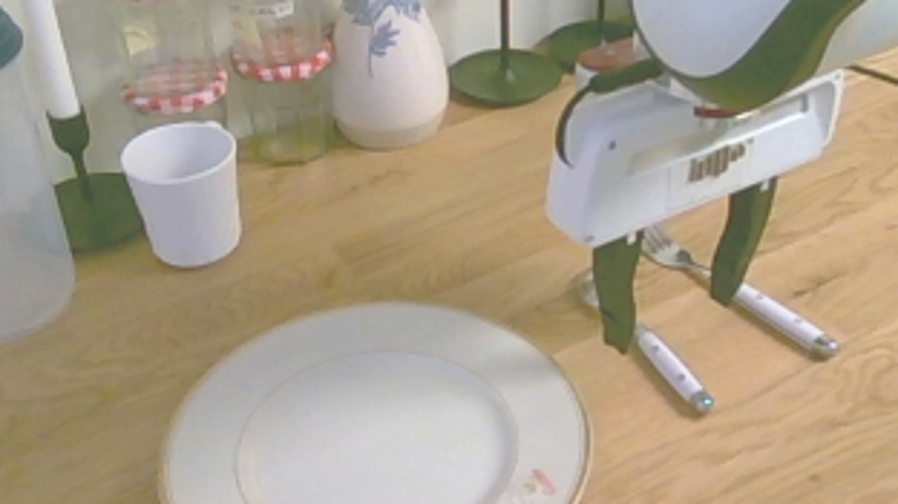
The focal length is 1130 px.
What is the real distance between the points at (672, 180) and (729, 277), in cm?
12.8
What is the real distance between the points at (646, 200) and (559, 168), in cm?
5.5
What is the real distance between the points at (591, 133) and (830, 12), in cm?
18.4
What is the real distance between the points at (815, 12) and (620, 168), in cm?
19.3
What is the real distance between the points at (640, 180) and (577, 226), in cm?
4.4
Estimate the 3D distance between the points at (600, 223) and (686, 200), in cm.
6.3
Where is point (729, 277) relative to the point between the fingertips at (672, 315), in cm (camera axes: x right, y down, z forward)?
3.8, -2.4, 0.4
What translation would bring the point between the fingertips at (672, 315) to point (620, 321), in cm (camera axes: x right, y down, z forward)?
-3.8, 0.2, -3.8
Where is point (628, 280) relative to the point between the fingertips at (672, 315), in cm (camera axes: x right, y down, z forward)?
-3.6, -2.3, -6.2
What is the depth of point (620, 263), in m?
0.653
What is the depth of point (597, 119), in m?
0.587
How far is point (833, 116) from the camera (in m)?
0.679
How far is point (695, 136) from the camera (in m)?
0.626
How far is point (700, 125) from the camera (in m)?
0.620
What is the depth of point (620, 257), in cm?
65.0
